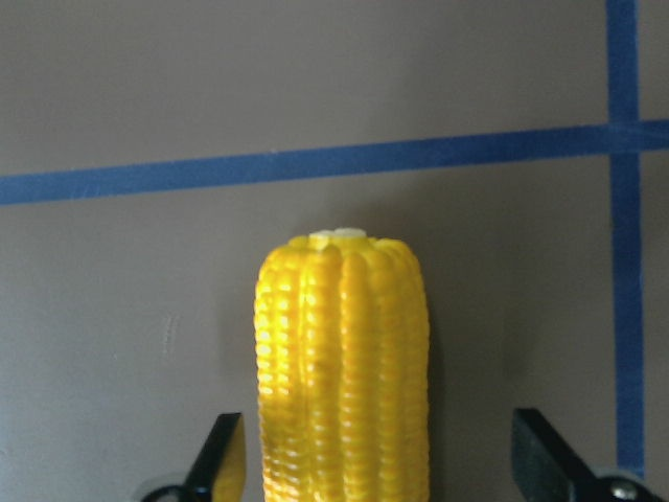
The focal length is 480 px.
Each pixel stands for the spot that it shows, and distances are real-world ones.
Please determine how far apart pixel [385, 297] and pixel [653, 454] are. A rough figure will do.
=> 13 cm.
Range to pixel [299, 167]? A rough figure will do.
=> 16 cm.
For this image, is pixel [560, 328] less than 9 cm away from the camera? (yes/no)
=> No.
How far would I have to move to get from pixel [560, 328] to pixel [48, 31] in a straight line? A rough figure will do.
=> 20 cm.
I want to know how far pixel [111, 310] is from pixel [306, 379]. A rough figure will do.
=> 9 cm.
Camera-to-pixel [111, 310] range? A rough figure will do.
=> 17 cm.
From this vantage point, how far off is pixel [653, 454]? A rough figure will do.
=> 17 cm.
